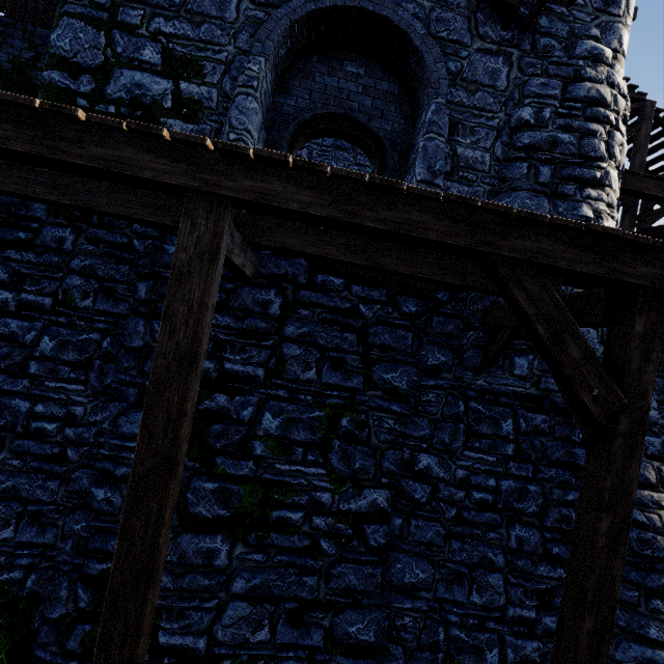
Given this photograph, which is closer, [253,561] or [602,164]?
[253,561]

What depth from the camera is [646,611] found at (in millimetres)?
4391

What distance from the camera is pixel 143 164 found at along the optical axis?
2.58 meters

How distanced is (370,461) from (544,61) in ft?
24.5

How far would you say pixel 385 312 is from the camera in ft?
17.4

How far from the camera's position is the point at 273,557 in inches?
177

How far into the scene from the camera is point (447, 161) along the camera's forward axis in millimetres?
5734

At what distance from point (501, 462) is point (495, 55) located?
22.5ft

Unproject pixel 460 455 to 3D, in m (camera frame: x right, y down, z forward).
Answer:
(1.92, 1.86, 4.98)

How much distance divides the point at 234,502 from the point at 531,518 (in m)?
4.27

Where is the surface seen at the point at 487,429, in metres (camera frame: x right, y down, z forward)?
(2.37, 1.48, 5.07)

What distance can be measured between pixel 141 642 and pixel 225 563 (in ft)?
5.98

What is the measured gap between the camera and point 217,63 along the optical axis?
5.46m

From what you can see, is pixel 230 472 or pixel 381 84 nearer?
pixel 230 472

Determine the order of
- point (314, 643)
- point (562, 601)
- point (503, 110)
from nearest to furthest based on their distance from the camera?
point (562, 601) → point (314, 643) → point (503, 110)

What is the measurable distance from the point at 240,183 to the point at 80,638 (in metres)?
5.62

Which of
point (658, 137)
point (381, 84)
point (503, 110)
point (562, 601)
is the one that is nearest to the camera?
point (562, 601)

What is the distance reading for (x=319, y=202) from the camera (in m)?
2.68

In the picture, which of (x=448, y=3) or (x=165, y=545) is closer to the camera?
(x=165, y=545)

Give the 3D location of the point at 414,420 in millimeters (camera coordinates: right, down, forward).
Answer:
(1274, 1370, 5129)

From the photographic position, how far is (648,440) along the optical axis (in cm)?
491

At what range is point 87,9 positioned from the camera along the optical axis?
17.5 feet

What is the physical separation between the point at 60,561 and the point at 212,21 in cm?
826
